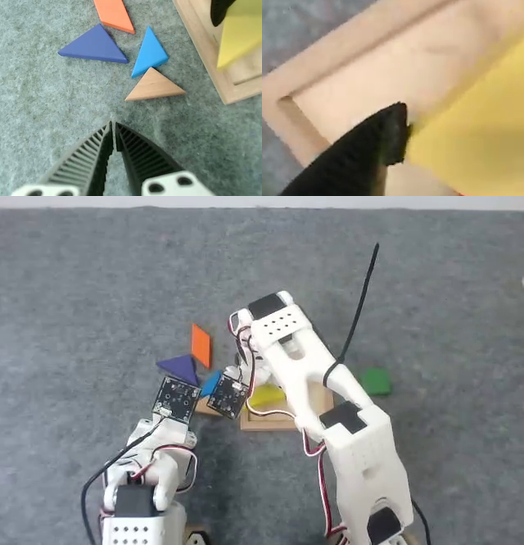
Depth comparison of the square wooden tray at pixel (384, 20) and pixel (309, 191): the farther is the square wooden tray at pixel (384, 20).
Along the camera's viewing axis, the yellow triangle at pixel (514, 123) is 4.6 in out.
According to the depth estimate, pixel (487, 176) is 5.0 in from the camera.
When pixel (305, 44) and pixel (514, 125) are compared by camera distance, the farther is pixel (305, 44).
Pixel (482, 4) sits 4.9 in from the camera.
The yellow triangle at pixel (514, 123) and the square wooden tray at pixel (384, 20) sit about 2.2 in from each other.
